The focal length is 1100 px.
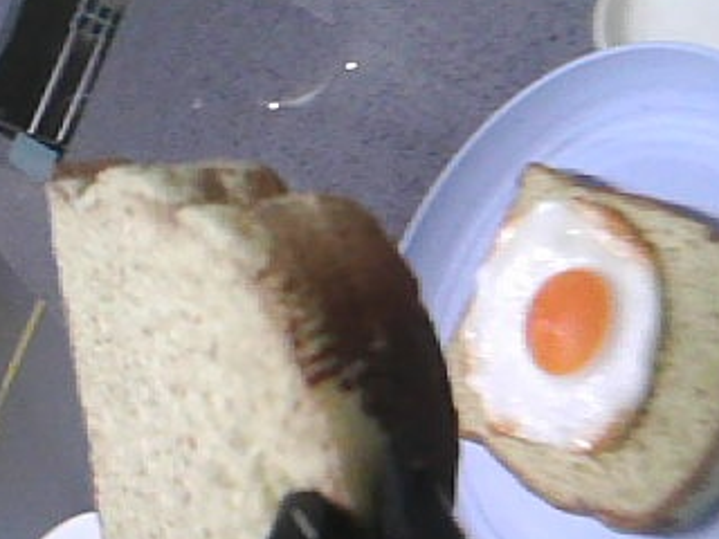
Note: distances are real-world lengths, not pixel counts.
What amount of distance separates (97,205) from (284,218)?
40mm

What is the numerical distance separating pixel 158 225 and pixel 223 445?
0.029 m

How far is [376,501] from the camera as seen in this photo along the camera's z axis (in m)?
0.107

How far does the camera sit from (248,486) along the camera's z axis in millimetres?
127

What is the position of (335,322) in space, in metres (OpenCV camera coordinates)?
(-0.002, 0.006, 0.116)

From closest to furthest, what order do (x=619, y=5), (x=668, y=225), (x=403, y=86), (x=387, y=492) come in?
1. (x=387, y=492)
2. (x=668, y=225)
3. (x=619, y=5)
4. (x=403, y=86)

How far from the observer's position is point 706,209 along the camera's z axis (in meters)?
0.379

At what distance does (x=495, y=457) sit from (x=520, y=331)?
0.045m

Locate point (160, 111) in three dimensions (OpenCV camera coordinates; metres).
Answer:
(-0.157, -0.125, 0.869)

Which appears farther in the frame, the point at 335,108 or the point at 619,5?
the point at 335,108

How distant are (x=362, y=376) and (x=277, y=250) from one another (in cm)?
1.8

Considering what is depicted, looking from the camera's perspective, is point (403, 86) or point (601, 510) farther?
point (403, 86)

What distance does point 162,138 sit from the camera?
84.2cm

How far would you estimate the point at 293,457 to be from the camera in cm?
11.6

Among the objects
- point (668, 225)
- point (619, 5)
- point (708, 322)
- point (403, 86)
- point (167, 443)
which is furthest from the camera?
point (403, 86)

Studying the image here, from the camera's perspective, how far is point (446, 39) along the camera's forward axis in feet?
1.878

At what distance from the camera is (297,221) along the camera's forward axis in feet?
0.416

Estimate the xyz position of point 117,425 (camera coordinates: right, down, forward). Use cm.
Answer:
(-3.7, 2.4, 16.8)

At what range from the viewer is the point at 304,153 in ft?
2.138

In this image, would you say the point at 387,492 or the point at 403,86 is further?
the point at 403,86

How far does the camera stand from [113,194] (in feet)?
0.492

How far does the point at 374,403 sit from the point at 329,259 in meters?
0.018
